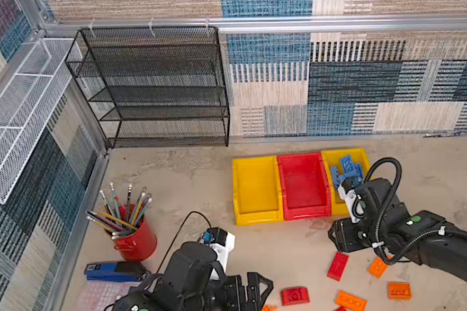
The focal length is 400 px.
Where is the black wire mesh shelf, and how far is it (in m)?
(143, 87), 1.124 m
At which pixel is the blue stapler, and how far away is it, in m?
(93, 271), 0.924 m
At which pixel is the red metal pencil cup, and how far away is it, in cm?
(134, 248), 91.3 cm
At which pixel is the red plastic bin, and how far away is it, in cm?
(310, 186), 113.2 cm
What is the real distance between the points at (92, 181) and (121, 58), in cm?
38.7
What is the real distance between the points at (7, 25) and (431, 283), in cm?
109.3
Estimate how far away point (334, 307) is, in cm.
89.3
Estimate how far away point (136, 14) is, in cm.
94.8
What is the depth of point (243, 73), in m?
1.097
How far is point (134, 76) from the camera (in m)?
1.095
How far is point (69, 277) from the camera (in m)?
0.964
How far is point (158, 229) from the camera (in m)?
1.049
